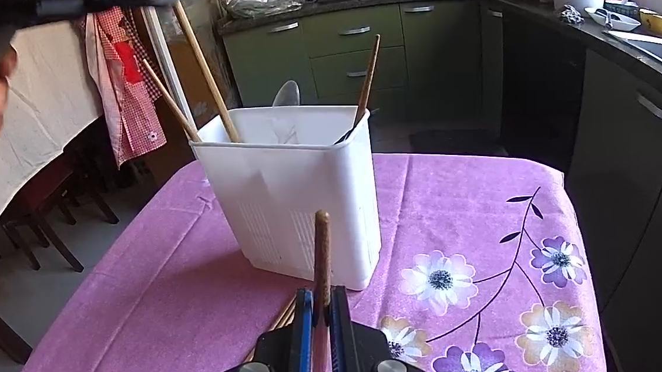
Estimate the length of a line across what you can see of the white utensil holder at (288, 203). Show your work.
Real span ≈ 16.3 cm
Edge pixels: (278, 106), (295, 277)
Apparent span = √((295 − 278)² + (277 − 106)²) = 172 px
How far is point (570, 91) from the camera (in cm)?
84.8
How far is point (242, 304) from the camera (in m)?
0.349
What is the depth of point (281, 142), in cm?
31.2
